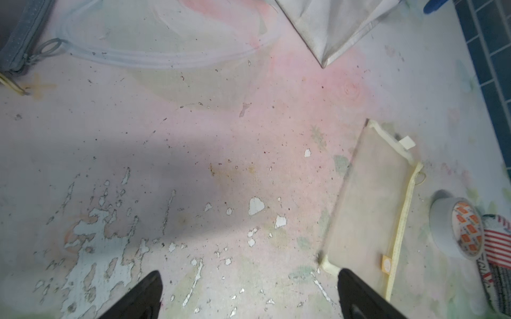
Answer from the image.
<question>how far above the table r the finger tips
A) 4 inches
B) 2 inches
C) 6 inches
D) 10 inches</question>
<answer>A) 4 inches</answer>
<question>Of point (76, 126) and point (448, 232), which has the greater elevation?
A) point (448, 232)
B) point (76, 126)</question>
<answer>A) point (448, 232)</answer>
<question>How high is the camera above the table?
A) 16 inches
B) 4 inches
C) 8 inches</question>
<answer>C) 8 inches</answer>
